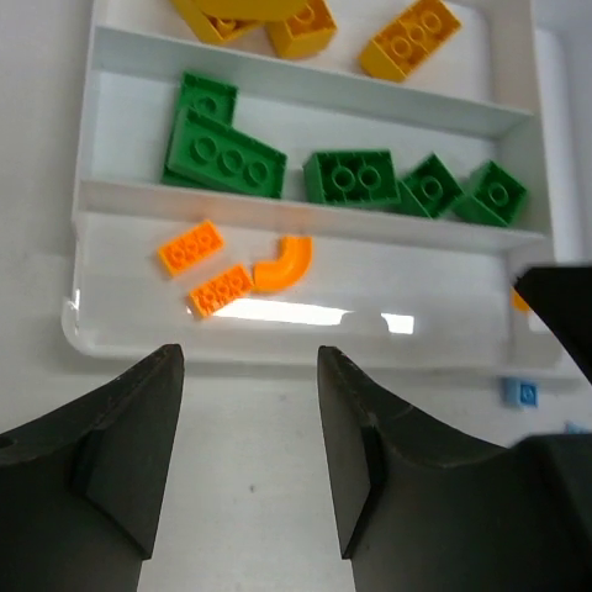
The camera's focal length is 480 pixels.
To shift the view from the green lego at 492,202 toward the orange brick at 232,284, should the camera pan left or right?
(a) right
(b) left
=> b
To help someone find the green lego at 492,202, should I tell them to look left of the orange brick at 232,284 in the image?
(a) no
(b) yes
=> a
